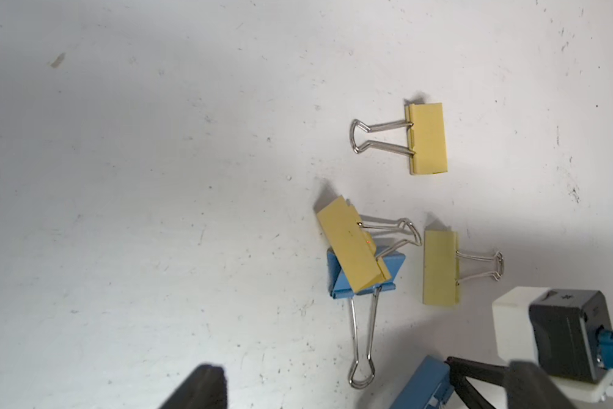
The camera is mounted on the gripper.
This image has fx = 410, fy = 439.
Which word, left or right, makes 'the yellow clip at [442, 243] is not to the ___ of the gripper' false from the camera's view? Answer: Right
Suppose the yellow clip at [442, 243] and the blue clip at [340, 287] swapped spots. In the image, which side of the yellow clip at [442, 243] would the blue clip at [340, 287] then be on: left or right? Answer: Right
